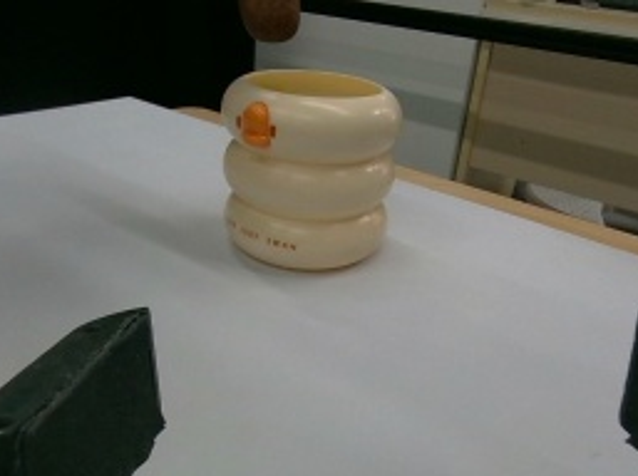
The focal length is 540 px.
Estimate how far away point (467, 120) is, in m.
1.458
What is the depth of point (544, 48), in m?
1.016
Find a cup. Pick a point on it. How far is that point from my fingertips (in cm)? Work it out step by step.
Where the fingertips would meet: at (386, 338), depth ≈ 11.2 cm
Cup: at (311, 169), depth ≈ 29.0 cm
Forward = object depth - fingertip depth = 29.0 - 11.2 = 17.8 cm
Right of the fingertips ≈ -2.6 cm
Down from the fingertips ≈ -7.8 cm
Total distance = sqrt(forward^2 + right^2 + down^2) = sqrt(17.8^2 + (-2.6)^2 + (-7.8)^2) = 19.6 cm
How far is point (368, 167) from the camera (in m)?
0.301
